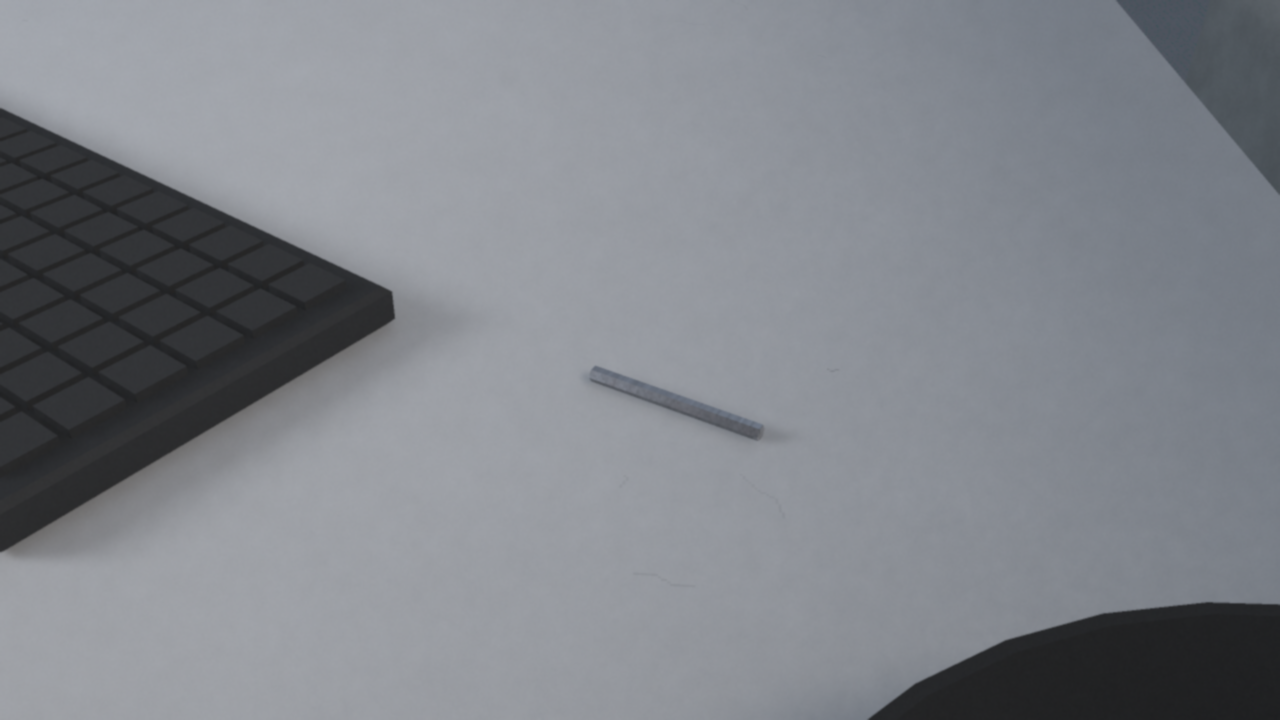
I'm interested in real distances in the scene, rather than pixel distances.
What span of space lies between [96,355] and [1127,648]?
0.873 feet

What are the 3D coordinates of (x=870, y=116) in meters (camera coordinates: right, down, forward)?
(0.099, -0.105, 0.512)

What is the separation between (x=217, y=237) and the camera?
1.241ft

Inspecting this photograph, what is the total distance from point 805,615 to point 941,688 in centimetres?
7.4

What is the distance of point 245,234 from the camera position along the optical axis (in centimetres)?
38.0

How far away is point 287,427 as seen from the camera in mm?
328

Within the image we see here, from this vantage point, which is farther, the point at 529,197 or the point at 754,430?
the point at 529,197

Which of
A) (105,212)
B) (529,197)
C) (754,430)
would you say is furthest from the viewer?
(529,197)

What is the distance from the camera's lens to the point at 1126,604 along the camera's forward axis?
0.282 metres

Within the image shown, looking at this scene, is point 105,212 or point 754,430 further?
point 105,212

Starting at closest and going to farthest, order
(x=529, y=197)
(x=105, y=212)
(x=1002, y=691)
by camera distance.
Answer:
1. (x=1002, y=691)
2. (x=105, y=212)
3. (x=529, y=197)

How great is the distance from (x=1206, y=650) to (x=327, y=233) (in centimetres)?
30.7

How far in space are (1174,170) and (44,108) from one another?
464 mm

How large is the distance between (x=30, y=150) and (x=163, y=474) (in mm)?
181

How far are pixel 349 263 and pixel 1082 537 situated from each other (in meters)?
0.245

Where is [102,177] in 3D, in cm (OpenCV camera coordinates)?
(-18.5, -6.3, 41.0)

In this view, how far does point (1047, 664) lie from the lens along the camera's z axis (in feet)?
0.699

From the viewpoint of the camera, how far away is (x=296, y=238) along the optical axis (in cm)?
41.3

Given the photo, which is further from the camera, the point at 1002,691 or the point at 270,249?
the point at 270,249

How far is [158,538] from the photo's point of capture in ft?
0.957

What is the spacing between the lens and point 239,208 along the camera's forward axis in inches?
16.91

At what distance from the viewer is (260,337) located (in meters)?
0.339

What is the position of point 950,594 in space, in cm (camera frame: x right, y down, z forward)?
(7.4, 5.6, 28.3)
